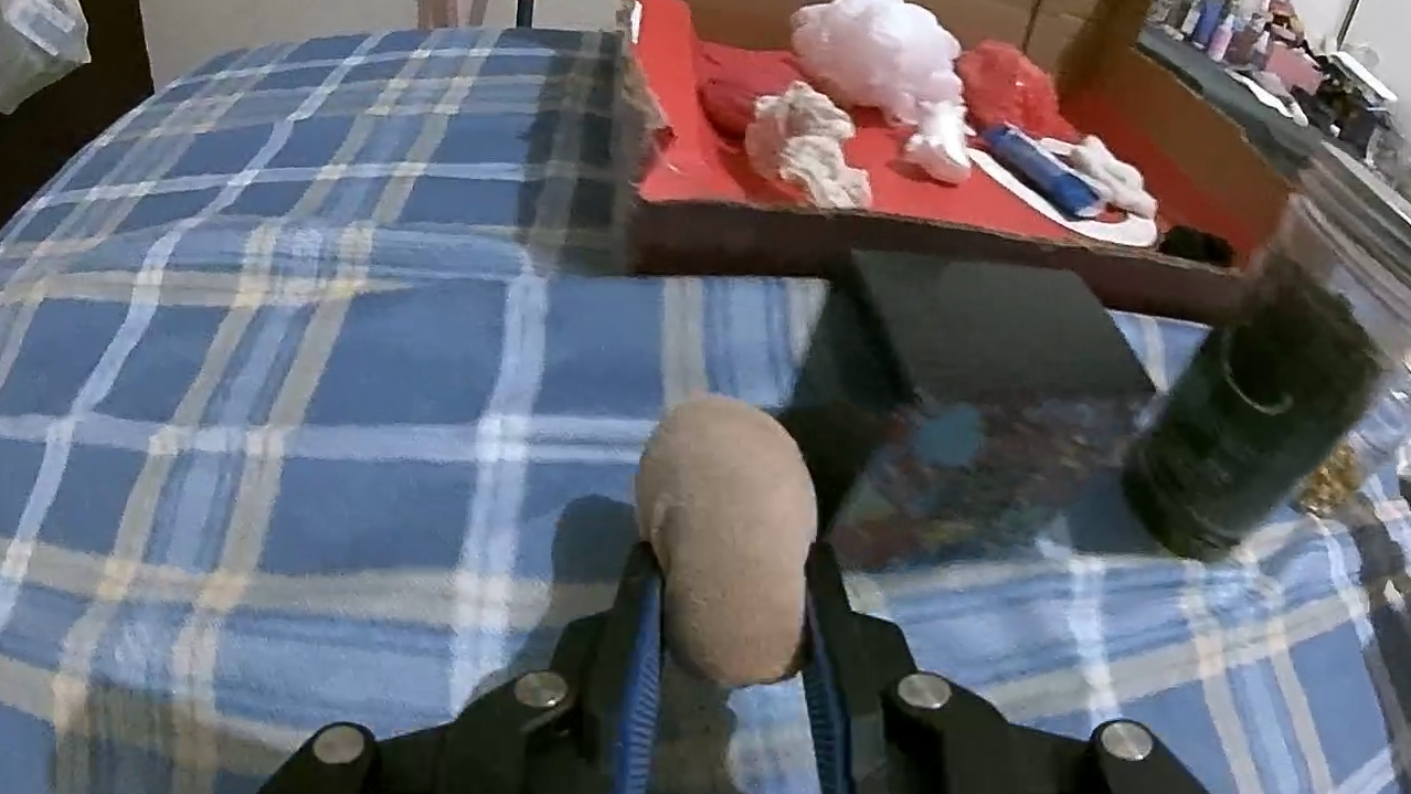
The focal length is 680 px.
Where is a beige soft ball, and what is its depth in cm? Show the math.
Location: (729, 543)
Edges: (653, 553), (816, 526)
Size in pixels = sqrt((816 - 653)^2 + (553 - 526)^2) = 165 px
Actual size: about 2.8 cm
Distance from the camera = focal length * actual size / size in pixels = 680 * 2.8 / 165 = 11.5 cm
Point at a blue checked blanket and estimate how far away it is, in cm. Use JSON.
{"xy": [232, 345], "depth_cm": 17.1}
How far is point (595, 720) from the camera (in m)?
0.07
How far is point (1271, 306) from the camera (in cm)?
13.7
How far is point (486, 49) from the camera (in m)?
0.35
